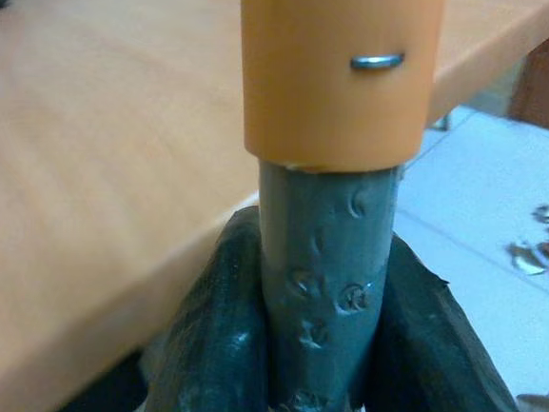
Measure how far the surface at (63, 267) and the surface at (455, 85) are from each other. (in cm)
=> 14.7
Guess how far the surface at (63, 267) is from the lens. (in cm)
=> 10.4
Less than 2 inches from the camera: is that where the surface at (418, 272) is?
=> No
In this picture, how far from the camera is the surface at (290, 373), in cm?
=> 6.4
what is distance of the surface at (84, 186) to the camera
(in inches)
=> 5.0
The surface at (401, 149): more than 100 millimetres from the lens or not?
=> No
